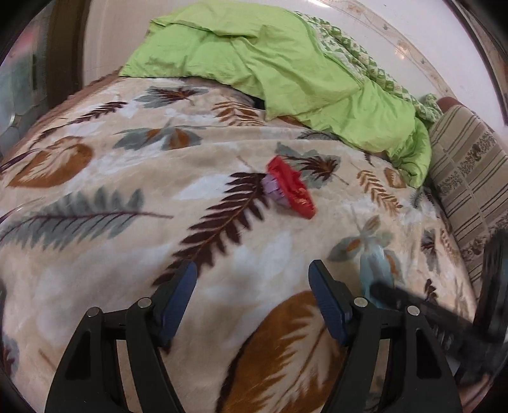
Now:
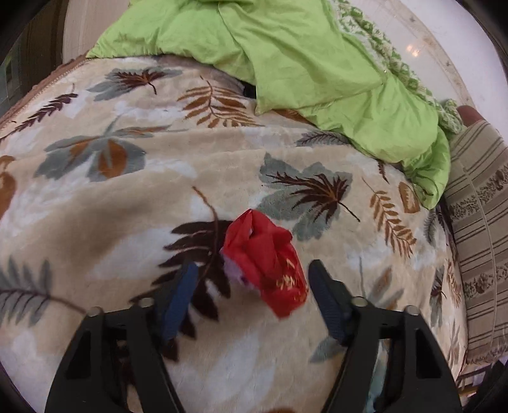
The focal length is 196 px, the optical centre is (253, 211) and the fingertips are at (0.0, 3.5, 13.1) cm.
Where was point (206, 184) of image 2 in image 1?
[245, 155]
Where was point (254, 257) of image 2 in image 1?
[284, 172]
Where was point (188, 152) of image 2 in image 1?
[230, 138]
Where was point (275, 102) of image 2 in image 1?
[279, 111]
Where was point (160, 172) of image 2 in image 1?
[218, 145]
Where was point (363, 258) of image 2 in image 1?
[353, 205]
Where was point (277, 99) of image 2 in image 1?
[281, 109]
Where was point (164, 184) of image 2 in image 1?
[222, 151]
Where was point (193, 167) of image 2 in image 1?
[237, 145]
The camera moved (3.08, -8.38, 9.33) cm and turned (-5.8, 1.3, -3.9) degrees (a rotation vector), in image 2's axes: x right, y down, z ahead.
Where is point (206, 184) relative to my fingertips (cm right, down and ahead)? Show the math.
Same point in image 1: (245, 155)
Lens distortion: small
Without the rotation = (245, 155) rotated by (5.8, -1.3, 3.9) degrees = (245, 132)
Parallax in y = 132 - 184 = -52 px
Pixels from centre = 132 - 211 = -79 px
Depth = (focal length * move down - pixels from centre * move ahead) / parallax = (196 * (-8.38) - (-79) * 9.33) / (-52) = (-1642.48 - (-737.07)) / (-52) = -905.41 / (-52) = 17.4 cm
Right of the camera: about -4.3 cm
Down from the camera: about -2.5 cm
From the fingertips = (right, down, depth) - fingertips = (-4.3, -2.5, 17.4) - (0.0, 3.5, 13.1) = (-4.3, -6.0, 4.3) cm
Between the fingers? no
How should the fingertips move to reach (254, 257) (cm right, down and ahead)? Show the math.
Same point in image 1: (284, 172)
Lens distortion: small
Without the rotation = (284, 172) rotated by (5.8, -1.3, 3.9) degrees = (283, 153)
Parallax in y = 153 - 257 = -104 px
Pixels from centre = 153 - 211 = -58 px
Depth = (focal length * move down - pixels from centre * move ahead) / parallax = (196 * (-8.38) - (-58) * 9.33) / (-104) = (-1642.48 - (-541.14)) / (-104) = -1101.34 / (-104) = 10.6 cm
Right of the camera = (x - centre x) * depth / focal length = (254 - 253) * 10.6 / 196 = 0.1 cm
Down from the camera = (y - centre y) * depth / focal length = (257 - 211) * 10.6 / 196 = 2.5 cm
From the fingertips = (right, down, depth) - fingertips = (0.1, 2.5, 10.6) - (0.0, 3.5, 13.1) = (0.1, -1.0, -2.5) cm
Between the fingers? maybe
